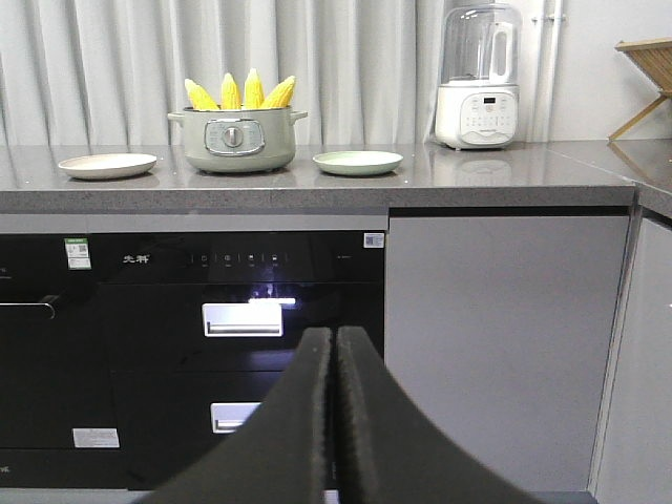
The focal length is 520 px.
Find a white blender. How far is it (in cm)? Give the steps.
Pixel: (479, 78)
Edges: (438, 76), (516, 77)
Apparent size = √((516 - 438)² + (77 - 76)²) = 78 px
Real size ≈ 21.3 cm
Depth = focal length × real size / apparent size = 520 × 21.3 / 78 = 142.0 cm
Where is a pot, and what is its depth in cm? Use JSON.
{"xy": [235, 141], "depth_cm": 105.6}
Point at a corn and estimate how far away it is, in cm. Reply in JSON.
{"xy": [253, 95], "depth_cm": 122.0}
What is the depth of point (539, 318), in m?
1.074
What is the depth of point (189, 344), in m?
1.111
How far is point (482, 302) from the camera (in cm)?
106.6
